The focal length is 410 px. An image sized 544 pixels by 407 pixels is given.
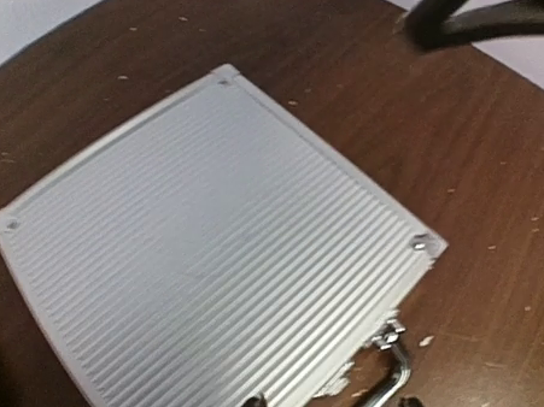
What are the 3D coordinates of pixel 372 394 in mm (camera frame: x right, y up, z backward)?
(60, -121, -231)

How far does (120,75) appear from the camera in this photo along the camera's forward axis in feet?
1.250

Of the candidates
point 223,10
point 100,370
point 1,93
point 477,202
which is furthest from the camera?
point 223,10

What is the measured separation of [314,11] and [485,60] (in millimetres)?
218

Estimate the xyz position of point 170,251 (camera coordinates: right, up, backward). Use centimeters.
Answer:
(-6.8, -3.1, -26.4)

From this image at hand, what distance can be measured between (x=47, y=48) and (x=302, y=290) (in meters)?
0.404

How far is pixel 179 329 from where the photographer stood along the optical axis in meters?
0.238

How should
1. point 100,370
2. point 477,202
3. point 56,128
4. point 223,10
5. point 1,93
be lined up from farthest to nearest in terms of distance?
point 223,10 > point 1,93 > point 56,128 > point 477,202 > point 100,370

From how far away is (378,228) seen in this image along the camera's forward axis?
0.922ft

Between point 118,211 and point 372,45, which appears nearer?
point 118,211

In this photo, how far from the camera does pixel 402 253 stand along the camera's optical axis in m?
0.272

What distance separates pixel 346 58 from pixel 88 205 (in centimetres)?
29.0

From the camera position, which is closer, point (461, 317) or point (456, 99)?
point (461, 317)

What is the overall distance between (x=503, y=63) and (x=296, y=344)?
1.447ft

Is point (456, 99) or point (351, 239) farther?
point (456, 99)

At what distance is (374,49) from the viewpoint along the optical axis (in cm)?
41.6

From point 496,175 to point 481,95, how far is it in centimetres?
11.1

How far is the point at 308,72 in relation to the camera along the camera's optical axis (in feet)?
1.273

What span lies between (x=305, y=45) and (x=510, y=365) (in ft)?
1.191

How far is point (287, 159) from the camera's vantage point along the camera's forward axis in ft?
1.002

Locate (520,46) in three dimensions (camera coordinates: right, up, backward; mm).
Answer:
(305, 201, -414)

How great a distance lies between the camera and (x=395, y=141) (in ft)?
1.131

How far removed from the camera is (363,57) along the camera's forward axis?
1.336 ft
